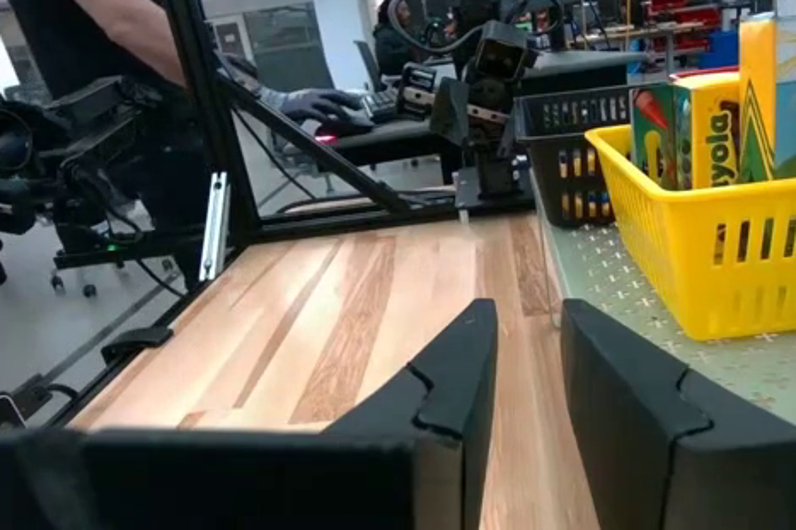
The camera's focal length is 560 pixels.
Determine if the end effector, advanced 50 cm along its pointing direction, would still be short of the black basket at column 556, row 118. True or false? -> False
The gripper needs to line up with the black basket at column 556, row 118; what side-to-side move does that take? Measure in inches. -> Right by 1.9 in
